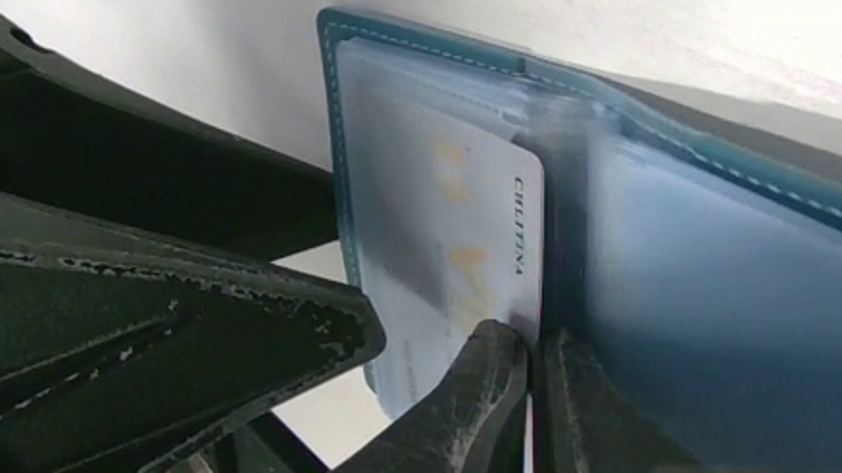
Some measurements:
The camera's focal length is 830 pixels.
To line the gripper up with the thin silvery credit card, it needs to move 1.6 cm left.
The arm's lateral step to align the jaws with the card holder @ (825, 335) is 4.1 cm right.
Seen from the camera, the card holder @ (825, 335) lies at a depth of 11.3 cm.
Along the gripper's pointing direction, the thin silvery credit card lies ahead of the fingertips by 2.6 cm.
